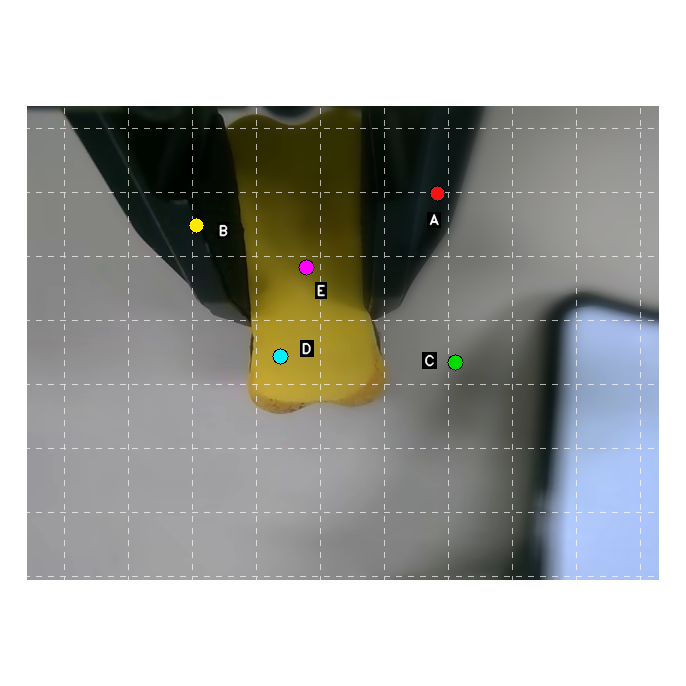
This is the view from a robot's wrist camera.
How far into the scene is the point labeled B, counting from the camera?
64 millimetres
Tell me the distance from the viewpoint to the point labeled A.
61 millimetres
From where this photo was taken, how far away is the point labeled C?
132 millimetres
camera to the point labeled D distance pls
95 millimetres
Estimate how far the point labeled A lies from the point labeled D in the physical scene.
53 millimetres
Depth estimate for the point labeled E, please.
87 millimetres
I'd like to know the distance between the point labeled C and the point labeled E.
68 millimetres
